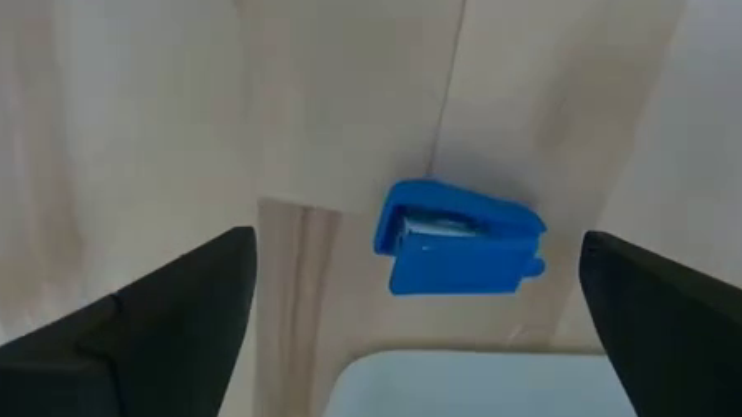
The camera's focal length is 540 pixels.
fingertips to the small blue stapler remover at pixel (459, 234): 0.012 m
